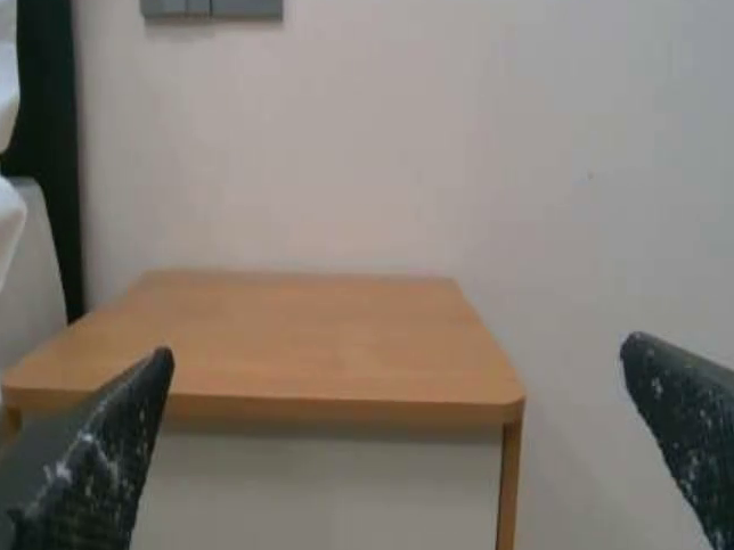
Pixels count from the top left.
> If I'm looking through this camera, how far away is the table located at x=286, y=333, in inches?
19.8in or so.
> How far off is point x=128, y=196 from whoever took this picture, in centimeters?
70.0cm from the camera.
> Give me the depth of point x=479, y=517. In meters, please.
Close to 0.405m.
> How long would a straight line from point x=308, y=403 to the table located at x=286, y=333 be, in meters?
My estimate is 0.129m.
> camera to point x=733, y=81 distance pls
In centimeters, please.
I'd estimate 64.9cm.
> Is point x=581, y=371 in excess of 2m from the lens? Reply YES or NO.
NO
